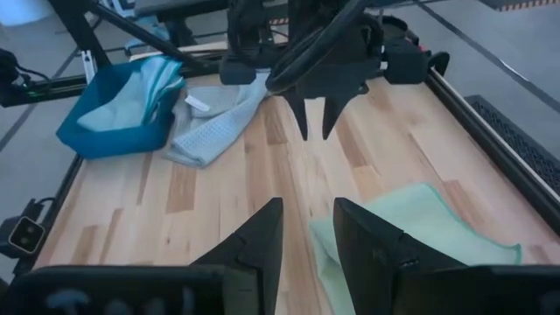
[request] I want to know how far the point at (309, 227) is from the camera.
[reply] 41.0 centimetres.
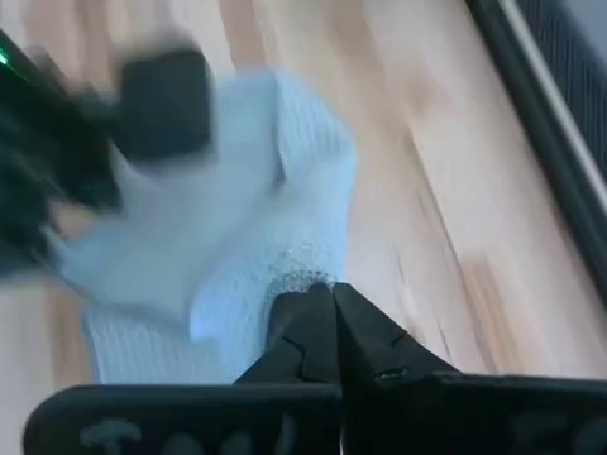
[request] I want to know how far the point at (606, 97) is from the camera.
[reply] 70.8 centimetres.
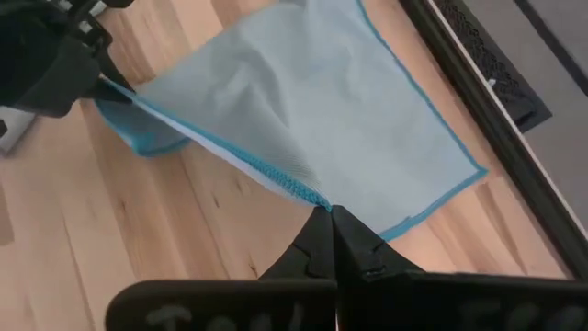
[request] I want to know how far the point at (80, 290) is from the camera.
[reply] 26.8 centimetres.
